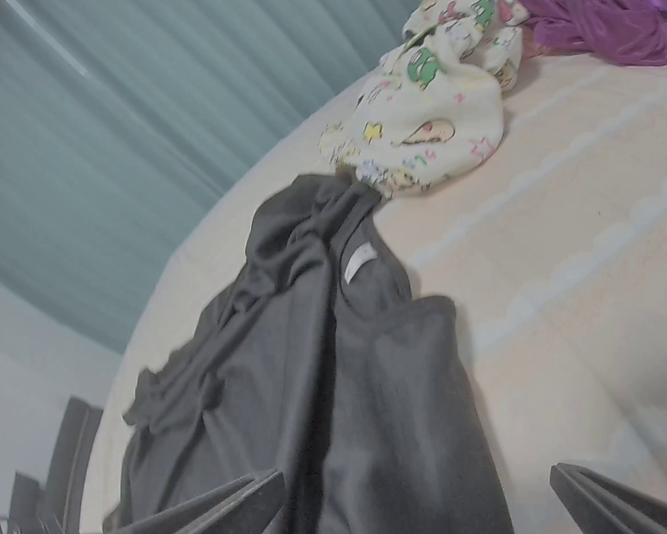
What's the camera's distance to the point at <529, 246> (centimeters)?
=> 13.5 centimeters.
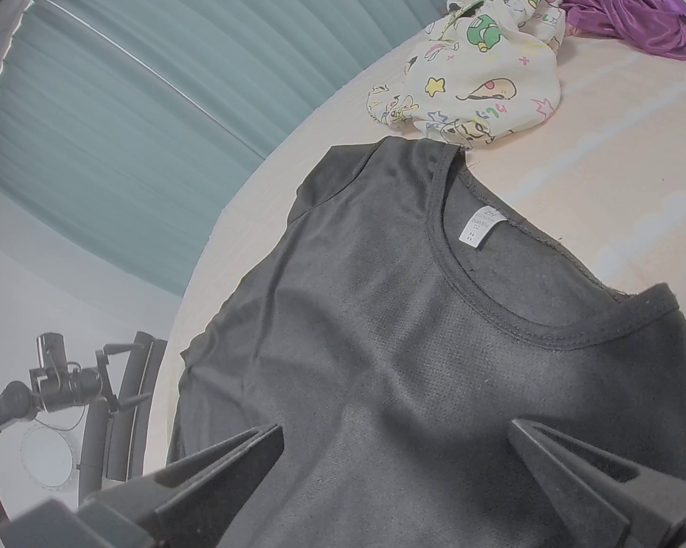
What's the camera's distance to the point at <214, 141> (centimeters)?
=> 141.4 centimeters.
